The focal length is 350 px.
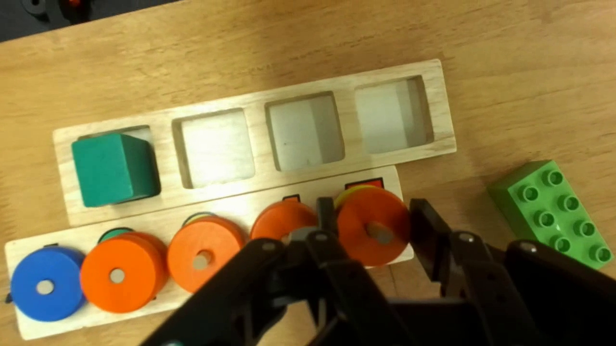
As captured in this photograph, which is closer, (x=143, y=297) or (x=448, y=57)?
(x=143, y=297)

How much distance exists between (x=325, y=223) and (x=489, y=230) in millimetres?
120

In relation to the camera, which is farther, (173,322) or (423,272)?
(423,272)

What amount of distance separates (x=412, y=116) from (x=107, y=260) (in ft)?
0.566

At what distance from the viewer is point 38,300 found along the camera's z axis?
174mm

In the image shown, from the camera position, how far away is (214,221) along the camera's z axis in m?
0.177

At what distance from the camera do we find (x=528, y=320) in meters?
0.078

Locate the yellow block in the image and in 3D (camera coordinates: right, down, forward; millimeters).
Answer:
[344, 194], at (18, 10, 177)

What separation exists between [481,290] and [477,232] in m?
0.127

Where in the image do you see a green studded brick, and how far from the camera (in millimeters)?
(553,216), 183 millimeters

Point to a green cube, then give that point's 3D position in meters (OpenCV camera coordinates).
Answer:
(113, 168), at (-0.091, -0.003, 0.165)

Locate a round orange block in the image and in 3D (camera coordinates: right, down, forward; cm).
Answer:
(361,223), at (2.4, 2.3, 16.6)

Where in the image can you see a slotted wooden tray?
[257,164]

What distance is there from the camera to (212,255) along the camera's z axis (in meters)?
0.175

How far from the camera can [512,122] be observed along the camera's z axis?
20.9 cm

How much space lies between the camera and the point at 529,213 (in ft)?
0.610

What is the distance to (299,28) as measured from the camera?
20.6 centimetres

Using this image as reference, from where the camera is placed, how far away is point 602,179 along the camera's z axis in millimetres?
210

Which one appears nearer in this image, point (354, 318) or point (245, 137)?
point (354, 318)

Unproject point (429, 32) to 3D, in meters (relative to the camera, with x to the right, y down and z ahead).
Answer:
(0.071, -0.084, 0.208)

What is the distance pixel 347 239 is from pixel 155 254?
0.311 feet

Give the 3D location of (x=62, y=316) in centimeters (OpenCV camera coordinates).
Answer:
(-12.2, 7.0, 17.4)

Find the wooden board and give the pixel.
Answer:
(155, 223)
